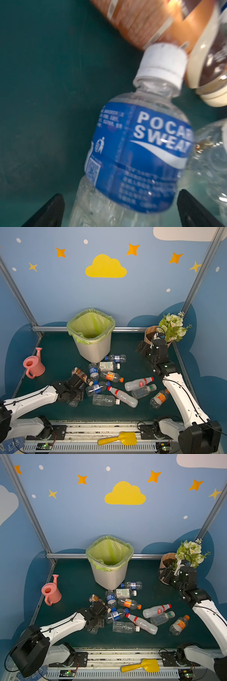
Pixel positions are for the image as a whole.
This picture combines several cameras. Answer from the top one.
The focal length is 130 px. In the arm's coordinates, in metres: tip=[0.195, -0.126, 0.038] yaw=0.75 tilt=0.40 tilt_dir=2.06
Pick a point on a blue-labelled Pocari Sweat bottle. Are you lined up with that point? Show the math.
Blue-labelled Pocari Sweat bottle: at (137, 149)
Spot straight below the gripper: (113, 179)
Offset right in the image ~ 0.006 m
Offset up in the image ~ 0.042 m
Image right, in the arm's axes = (cos(yaw), sin(yaw)) = (cos(0.75), sin(0.75)) = (0.732, 0.682)
Image up, in the arm's axes = (-sin(yaw), cos(yaw)) = (-0.682, 0.732)
Move = offset right * image right + offset up * image up = 0.006 * (0.732, 0.682) + 0.042 * (-0.682, 0.732) = (-0.024, 0.035) m
New position = tip + move = (0.195, -0.126) + (-0.024, 0.035) = (0.171, -0.091) m
Distance to move = sqrt((-0.024)**2 + 0.035**2) = 0.042 m
Lined up (within 0.02 m)? 0.042 >= 0.02, so no
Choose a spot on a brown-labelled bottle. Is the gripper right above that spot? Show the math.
Brown-labelled bottle: at (214, 64)
Spot straight below the gripper: (113, 179)
Offset right in the image ~ 0.067 m
Offset up in the image ~ 0.089 m
Image right, in the arm's axes = (cos(yaw), sin(yaw)) = (cos(0.75), sin(0.75)) = (0.732, 0.682)
Image up, in the arm's axes = (-sin(yaw), cos(yaw)) = (-0.682, 0.732)
Move = offset right * image right + offset up * image up = 0.067 * (0.732, 0.682) + 0.089 * (-0.682, 0.732) = (-0.012, 0.111) m
New position = tip + move = (0.195, -0.126) + (-0.012, 0.111) = (0.183, -0.015) m
Distance to move = sqrt((-0.012)**2 + 0.111**2) = 0.112 m
Lined up (within 0.02 m)? 0.112 >= 0.02, so no
